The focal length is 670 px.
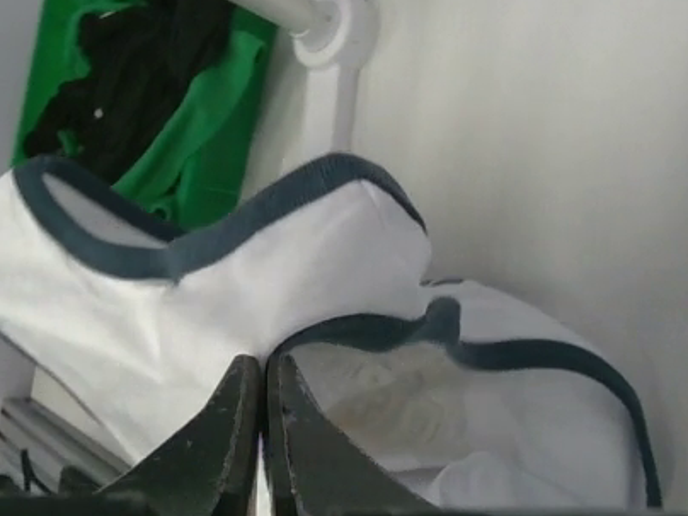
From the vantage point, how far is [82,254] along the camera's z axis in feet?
0.908

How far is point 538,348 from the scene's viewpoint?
326 millimetres

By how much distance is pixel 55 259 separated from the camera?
0.289 metres

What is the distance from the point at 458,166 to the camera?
410 millimetres

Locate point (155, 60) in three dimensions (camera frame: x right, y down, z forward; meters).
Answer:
(-0.155, -0.162, 0.538)

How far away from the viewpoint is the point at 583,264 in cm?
35.1

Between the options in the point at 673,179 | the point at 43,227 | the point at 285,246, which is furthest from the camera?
the point at 673,179

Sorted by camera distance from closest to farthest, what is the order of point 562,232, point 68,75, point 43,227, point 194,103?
point 43,227 → point 562,232 → point 194,103 → point 68,75

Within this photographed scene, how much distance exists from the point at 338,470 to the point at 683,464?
28.0 cm

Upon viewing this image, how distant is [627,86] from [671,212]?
0.228 feet

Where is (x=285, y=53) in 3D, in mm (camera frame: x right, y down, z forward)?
(-47, -162, 532)

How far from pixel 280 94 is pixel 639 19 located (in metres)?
0.269

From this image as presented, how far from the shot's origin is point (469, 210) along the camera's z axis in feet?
1.316

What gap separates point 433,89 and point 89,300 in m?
0.260

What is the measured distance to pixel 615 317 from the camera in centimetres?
33.7

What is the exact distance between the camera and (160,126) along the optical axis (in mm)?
527

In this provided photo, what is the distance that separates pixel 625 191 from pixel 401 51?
18.2 cm

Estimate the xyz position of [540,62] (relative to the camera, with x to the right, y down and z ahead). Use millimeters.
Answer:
(108, -109, 383)

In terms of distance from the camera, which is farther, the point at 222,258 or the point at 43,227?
the point at 43,227

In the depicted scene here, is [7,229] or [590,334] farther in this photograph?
[590,334]

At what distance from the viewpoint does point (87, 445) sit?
0.668m

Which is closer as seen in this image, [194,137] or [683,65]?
[683,65]

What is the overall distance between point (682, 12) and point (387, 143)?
0.590ft
